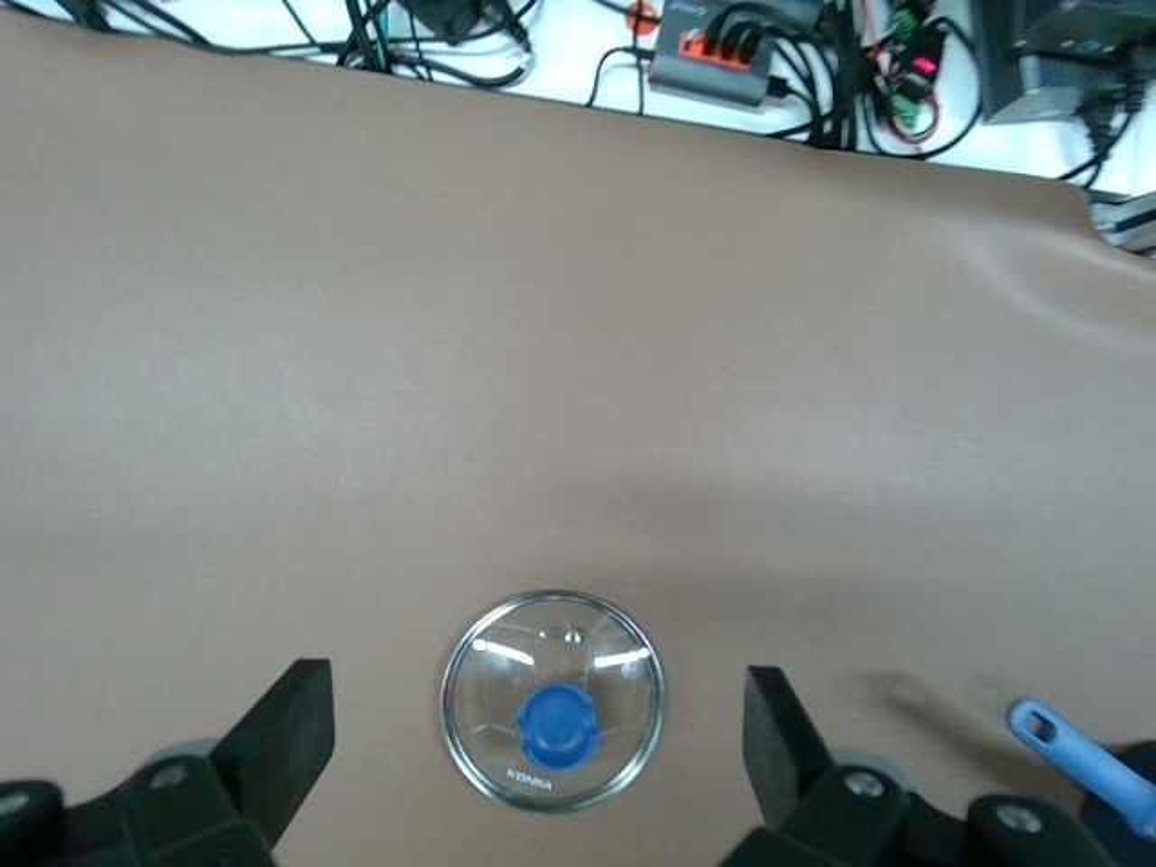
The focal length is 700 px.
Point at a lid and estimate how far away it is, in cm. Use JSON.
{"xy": [553, 723], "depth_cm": 49.3}
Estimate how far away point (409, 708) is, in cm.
53.5
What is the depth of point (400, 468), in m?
0.54
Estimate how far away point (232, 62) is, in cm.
53.0
